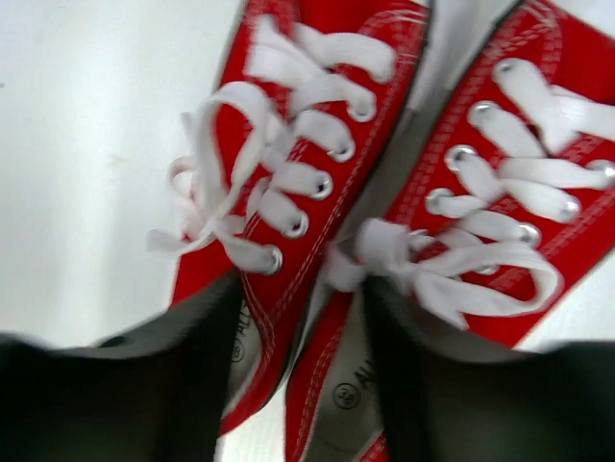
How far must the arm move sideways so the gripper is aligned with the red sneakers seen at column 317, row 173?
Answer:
0.6 cm right
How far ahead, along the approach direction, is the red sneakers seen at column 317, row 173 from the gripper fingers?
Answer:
1.4 cm
